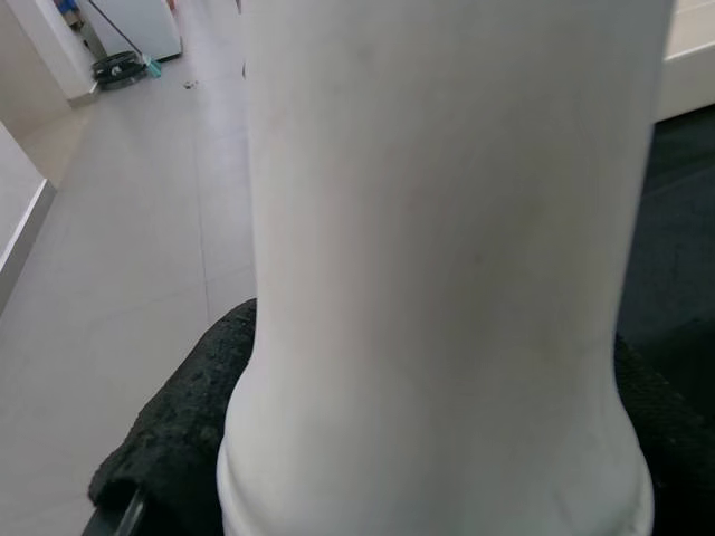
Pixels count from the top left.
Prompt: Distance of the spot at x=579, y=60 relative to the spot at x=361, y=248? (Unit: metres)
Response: about 0.034 metres

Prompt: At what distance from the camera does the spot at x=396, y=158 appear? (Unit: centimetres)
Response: about 5.5 centimetres

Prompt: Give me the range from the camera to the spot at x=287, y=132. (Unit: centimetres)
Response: about 6.1 centimetres

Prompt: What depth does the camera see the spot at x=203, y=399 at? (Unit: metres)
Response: about 0.062 metres

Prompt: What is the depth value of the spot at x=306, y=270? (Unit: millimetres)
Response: about 62 millimetres

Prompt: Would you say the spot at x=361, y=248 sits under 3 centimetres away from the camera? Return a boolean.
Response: false

